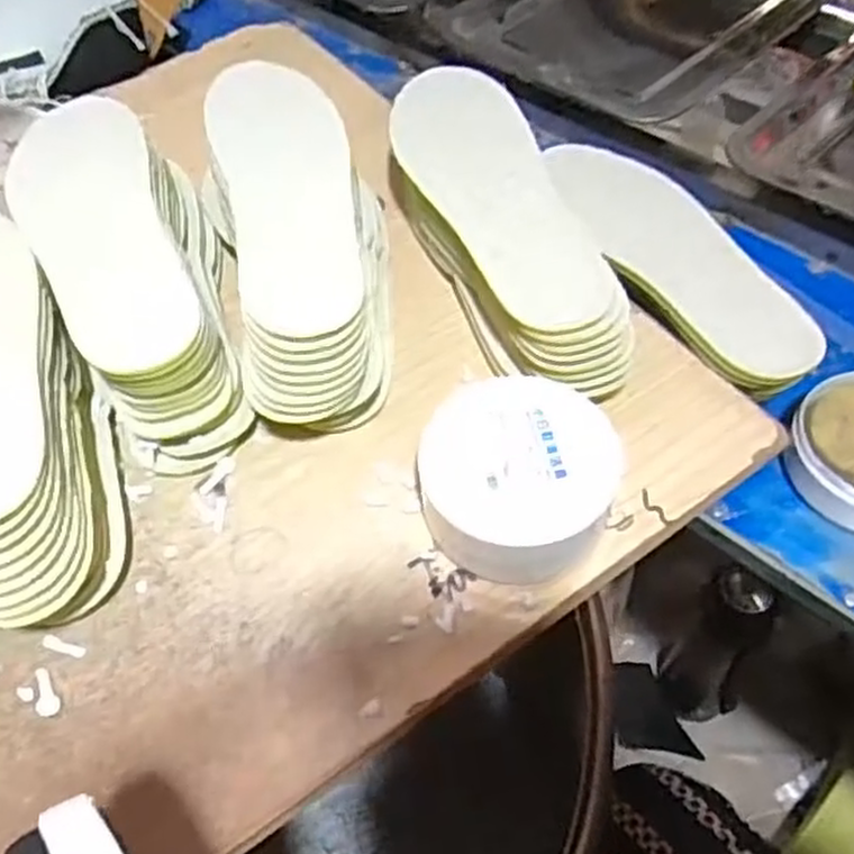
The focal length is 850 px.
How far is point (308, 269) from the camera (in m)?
0.481
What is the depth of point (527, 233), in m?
0.521
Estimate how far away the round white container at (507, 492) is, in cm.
45.6
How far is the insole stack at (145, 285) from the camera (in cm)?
51.1
